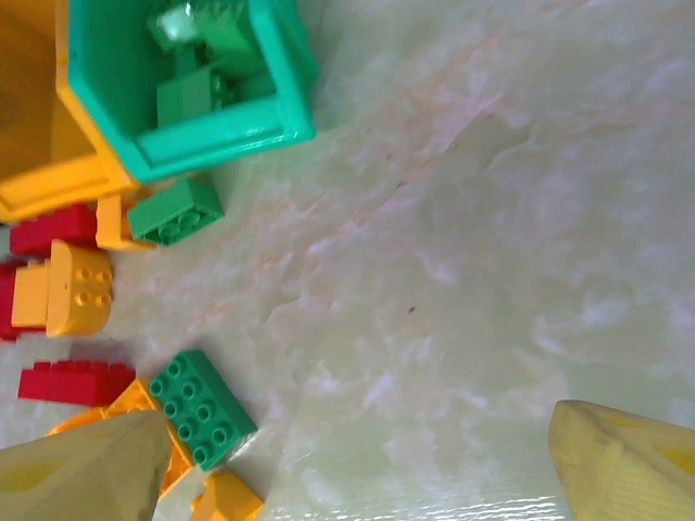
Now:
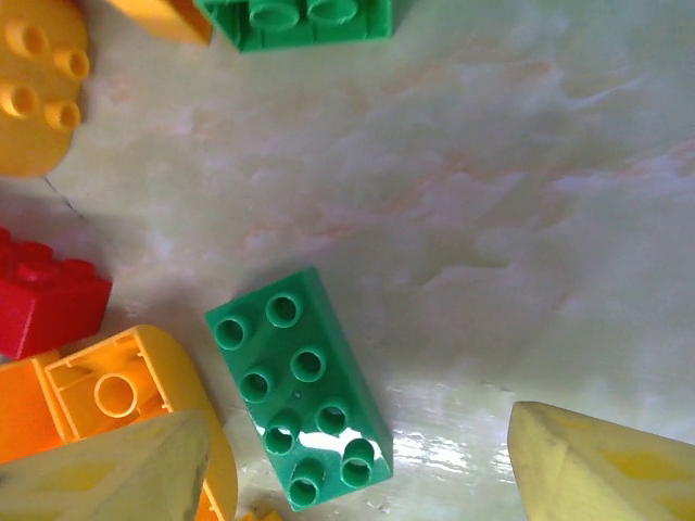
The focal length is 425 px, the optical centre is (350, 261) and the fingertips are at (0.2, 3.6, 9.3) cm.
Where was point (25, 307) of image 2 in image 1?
[91, 384]
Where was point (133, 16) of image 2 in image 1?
[121, 250]
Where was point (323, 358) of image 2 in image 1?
[193, 386]
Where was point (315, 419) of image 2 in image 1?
[197, 417]
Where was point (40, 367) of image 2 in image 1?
[103, 411]
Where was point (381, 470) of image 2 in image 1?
[234, 434]
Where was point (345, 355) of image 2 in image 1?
[210, 379]
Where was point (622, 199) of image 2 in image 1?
[339, 246]
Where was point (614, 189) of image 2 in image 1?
[334, 244]
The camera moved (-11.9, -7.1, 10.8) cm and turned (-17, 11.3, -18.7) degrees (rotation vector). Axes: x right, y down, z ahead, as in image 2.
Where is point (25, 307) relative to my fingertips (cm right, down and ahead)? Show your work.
Same point in image 1: (91, 384)
Lens distortion: small
Without the rotation = (91, 384) rotated by (17, -11.3, 18.7) degrees = (-46, 149)
Parallax in y = 149 - 307 = -158 px
Pixels from centre = 149 - 261 = -112 px
Depth = (focal length · move down - pixels from centre · move ahead) / parallax = (425 · (-7.1) - (-112) · 10.8) / (-158) = (-3017.5 - (-1209.6)) / (-158) = -1807.9 / (-158) = 11.4 cm
Right of the camera = (x - centre x) · depth / focal length = (25 - 350) · 11.4 / 425 = -8.7 cm
Down from the camera = (y - centre y) · depth / focal length = (307 - 261) · 11.4 / 425 = 1.2 cm
From the fingertips = (right, down, depth) - fingertips = (-8.7, 1.2, 11.4) - (0.2, 3.6, 9.3) = (-8.9, -2.4, 2.1) cm
Would the fingertips close on that exact spot? no
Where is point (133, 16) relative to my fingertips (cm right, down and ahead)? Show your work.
Same point in image 1: (121, 250)
Lens distortion: small
Without the rotation = (121, 250) rotated by (17, -11.3, 18.7) degrees = (15, 0)
Parallax in x = 15 - 133 = -118 px
Pixels from centre = 15 - 350 = -335 px
Depth = (focal length · move right - pixels from centre · move ahead) / parallax = (425 · (-11.9) - (-335) · 10.8) / (-118) = (-5057.5 - (-3618)) / (-118) = -1439.5 / (-118) = 12.2 cm
Right of the camera = (x - centre x) · depth / focal length = (133 - 350) · 12.2 / 425 = -6.2 cm
Down from the camera = (y - centre y) · depth / focal length = (16 - 261) · 12.2 / 425 = -7.0 cm
From the fingertips = (right, down, depth) - fingertips = (-6.2, -7.0, 12.2) - (0.2, 3.6, 9.3) = (-6.4, -10.6, 2.9) cm
Would the fingertips close on that exact spot? no
